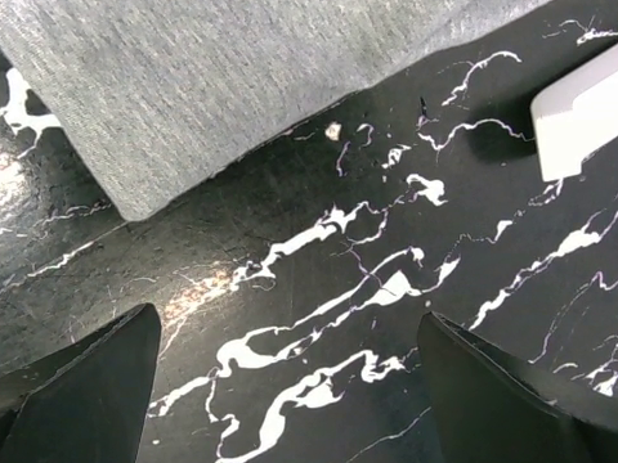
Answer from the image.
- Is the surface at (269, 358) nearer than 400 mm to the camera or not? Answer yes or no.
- Yes
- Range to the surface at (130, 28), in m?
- 0.145 m
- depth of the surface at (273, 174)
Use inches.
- 7.7 in
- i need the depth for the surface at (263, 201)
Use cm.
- 19.6 cm
